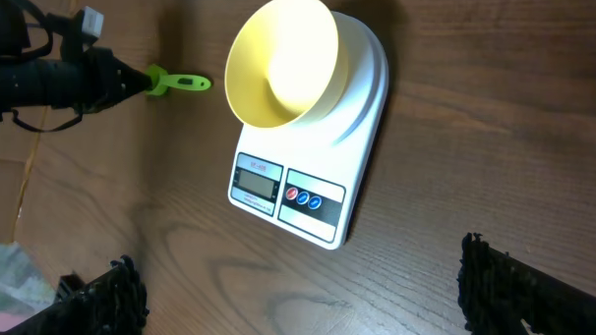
1. Camera-to-white scale at [322, 166] range (centimeters)?
30.3 centimeters
2. Camera-to-surface at [380, 208] range (centimeters)?
29.1 centimeters
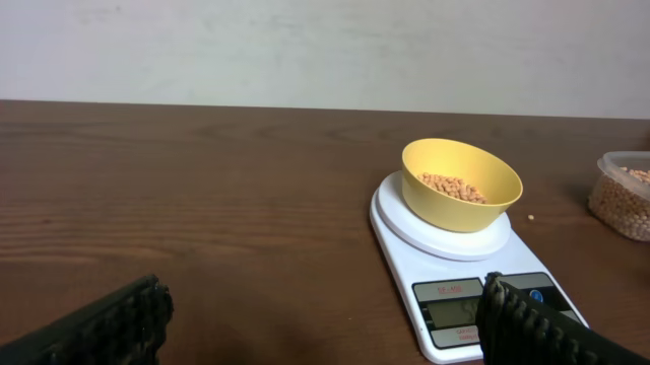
3. Camera-to-bowl at [462, 183] range (centimeters)?
37.8 centimeters
4. Camera-to-surface at [132, 316] range (centimeters)?
7.8 centimeters
